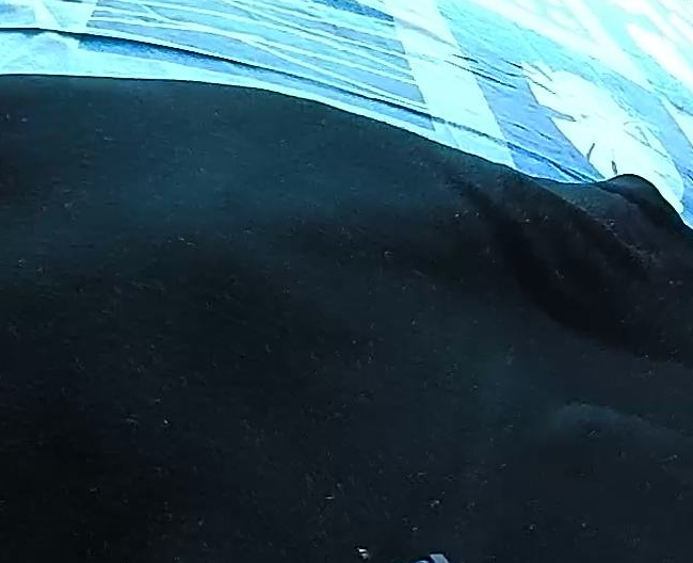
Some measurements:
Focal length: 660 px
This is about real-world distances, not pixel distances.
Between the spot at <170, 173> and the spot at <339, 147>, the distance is 2.0 in.
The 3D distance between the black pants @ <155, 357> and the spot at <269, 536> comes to 1.6 in.
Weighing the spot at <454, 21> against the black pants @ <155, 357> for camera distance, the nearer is the black pants @ <155, 357>.
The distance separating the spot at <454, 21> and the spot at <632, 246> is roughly 8.4 in.
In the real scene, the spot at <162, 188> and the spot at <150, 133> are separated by 0.8 in, point to point.
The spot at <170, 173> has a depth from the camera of 5.8 in.
